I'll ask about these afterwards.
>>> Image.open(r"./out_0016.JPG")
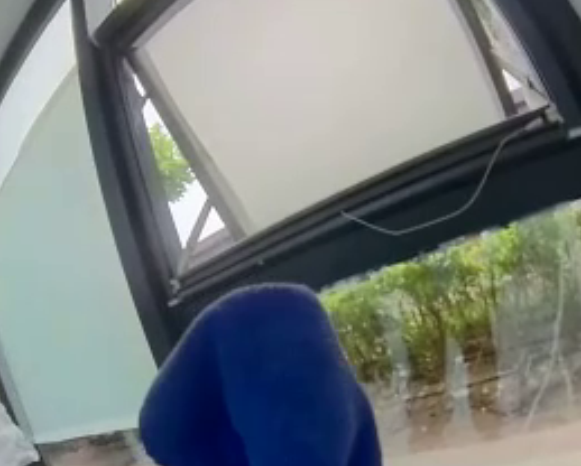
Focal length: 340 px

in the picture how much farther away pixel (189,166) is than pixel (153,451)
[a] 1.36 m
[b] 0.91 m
[b] 0.91 m
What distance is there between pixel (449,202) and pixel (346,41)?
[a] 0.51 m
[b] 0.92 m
[a] 0.51 m
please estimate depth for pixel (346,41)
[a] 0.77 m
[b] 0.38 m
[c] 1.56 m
[a] 0.77 m
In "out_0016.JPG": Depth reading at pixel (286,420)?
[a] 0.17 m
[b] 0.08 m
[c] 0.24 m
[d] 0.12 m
[b] 0.08 m
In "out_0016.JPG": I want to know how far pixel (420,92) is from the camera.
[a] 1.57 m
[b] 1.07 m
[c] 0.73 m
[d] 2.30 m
[c] 0.73 m
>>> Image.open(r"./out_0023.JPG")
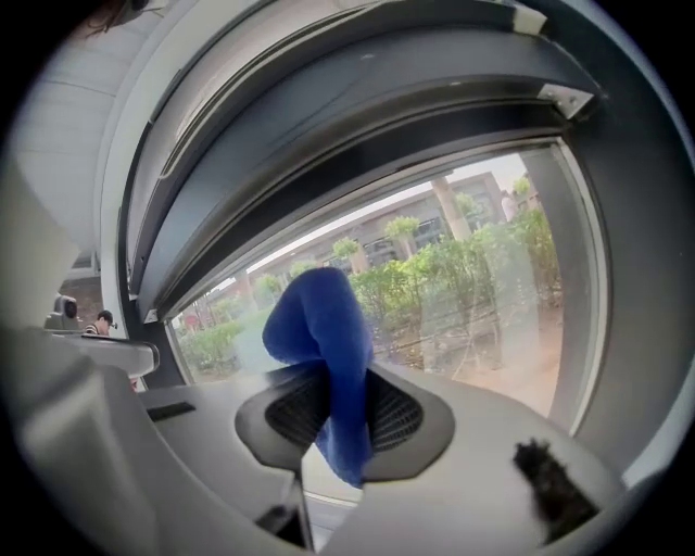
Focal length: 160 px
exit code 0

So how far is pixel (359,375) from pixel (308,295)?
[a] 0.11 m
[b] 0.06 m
[b] 0.06 m
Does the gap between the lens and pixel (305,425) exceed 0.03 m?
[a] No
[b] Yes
[b] Yes
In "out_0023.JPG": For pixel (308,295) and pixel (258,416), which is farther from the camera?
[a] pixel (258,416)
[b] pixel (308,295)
[b] pixel (308,295)
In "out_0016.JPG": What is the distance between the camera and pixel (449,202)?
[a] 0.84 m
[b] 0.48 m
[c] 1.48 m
[b] 0.48 m
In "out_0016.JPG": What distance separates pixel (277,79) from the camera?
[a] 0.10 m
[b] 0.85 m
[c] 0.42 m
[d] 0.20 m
[b] 0.85 m
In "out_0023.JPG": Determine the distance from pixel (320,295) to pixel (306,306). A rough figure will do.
0.01 m
